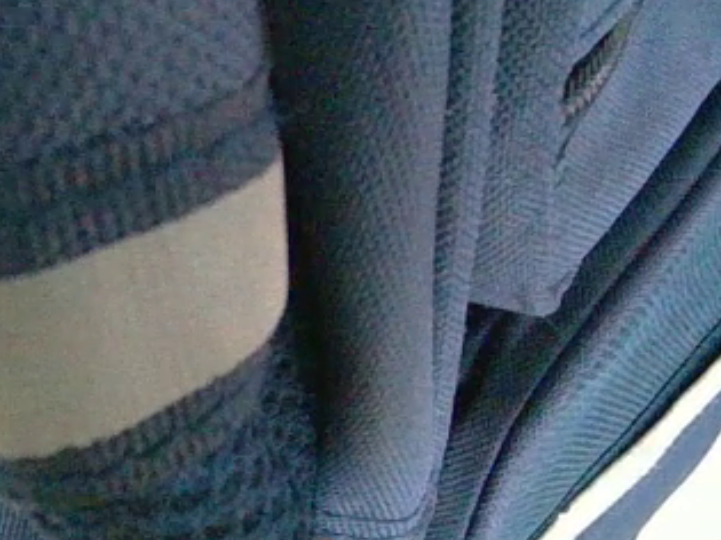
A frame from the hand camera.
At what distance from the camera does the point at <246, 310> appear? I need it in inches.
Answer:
2 inches
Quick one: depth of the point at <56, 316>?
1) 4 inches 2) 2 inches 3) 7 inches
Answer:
2) 2 inches
